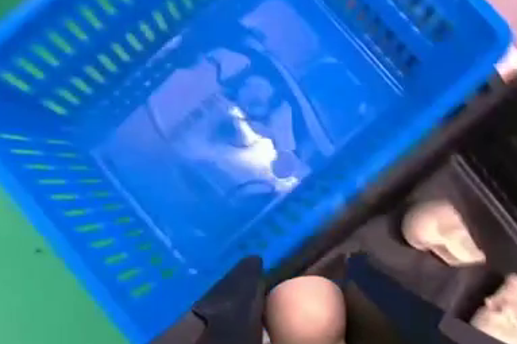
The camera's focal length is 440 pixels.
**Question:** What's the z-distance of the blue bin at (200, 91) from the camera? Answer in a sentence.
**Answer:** In camera coordinates, the blue bin at (200, 91) has a depth of 19.0 cm.

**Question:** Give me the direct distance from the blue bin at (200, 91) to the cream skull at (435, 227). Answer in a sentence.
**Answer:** The segment joining the blue bin at (200, 91) and the cream skull at (435, 227) has a length of 11.4 cm.

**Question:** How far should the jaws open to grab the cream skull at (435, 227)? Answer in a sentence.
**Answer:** The true width of the cream skull at (435, 227) is 1.9 cm.

